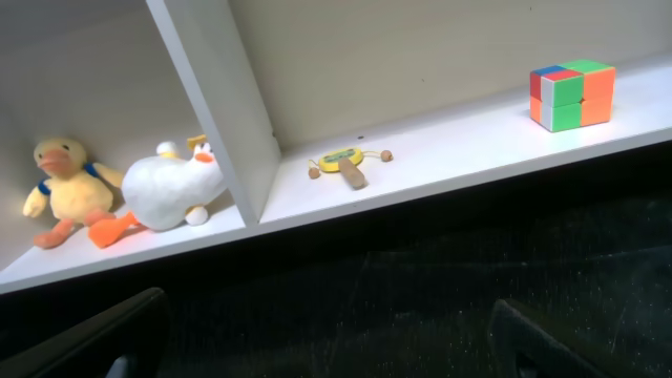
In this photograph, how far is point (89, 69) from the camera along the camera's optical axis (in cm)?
42.7

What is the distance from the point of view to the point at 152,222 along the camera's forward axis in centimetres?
35.0

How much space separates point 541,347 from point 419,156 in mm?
297

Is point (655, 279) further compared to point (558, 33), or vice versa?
point (558, 33)

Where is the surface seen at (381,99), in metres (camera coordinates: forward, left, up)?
(0.478, -0.066, 0.130)

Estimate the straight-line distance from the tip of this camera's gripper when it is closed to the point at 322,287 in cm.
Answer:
26.4

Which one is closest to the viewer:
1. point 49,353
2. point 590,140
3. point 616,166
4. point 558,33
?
point 49,353

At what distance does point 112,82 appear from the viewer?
0.435 m

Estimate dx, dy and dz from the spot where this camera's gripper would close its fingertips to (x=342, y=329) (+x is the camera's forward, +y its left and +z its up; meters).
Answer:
(0.202, -0.007, -0.090)

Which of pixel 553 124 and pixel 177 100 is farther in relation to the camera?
pixel 177 100

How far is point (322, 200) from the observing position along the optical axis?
329 millimetres

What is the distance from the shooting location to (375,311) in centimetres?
30.9

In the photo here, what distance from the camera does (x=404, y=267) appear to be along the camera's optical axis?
0.348m

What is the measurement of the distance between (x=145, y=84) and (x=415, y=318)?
0.423 metres

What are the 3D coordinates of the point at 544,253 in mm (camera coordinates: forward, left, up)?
(315, -194, -56)

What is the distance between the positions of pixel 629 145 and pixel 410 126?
22.6cm

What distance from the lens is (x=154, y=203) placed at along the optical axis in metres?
0.337

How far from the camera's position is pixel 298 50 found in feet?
1.453

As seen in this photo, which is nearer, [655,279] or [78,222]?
[655,279]

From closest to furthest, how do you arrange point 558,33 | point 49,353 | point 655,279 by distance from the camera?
point 49,353, point 655,279, point 558,33

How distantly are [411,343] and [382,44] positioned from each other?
1.174 feet

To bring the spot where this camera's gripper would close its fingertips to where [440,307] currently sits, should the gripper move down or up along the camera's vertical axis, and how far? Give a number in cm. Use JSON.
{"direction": "down", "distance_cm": 6.8}

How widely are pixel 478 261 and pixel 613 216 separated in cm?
14.0

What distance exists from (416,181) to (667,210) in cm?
23.8

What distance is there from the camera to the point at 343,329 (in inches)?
11.87

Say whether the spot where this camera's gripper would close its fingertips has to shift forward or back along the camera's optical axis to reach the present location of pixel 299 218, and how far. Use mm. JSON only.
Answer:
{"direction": "forward", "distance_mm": 219}

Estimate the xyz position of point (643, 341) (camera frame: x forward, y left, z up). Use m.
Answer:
(0.227, -0.205, -0.099)
